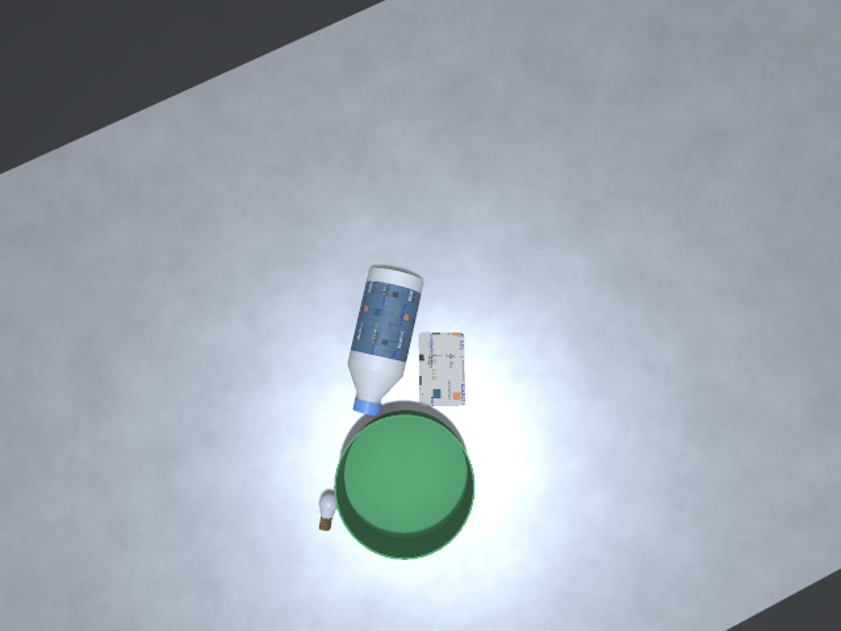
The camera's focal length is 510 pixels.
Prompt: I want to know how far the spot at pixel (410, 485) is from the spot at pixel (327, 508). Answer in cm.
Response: 10

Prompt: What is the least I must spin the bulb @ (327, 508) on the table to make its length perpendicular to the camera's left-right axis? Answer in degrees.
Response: 5

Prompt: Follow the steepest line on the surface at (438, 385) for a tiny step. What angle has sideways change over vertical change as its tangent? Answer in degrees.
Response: 90

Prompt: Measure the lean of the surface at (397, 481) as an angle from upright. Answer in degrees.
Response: 90

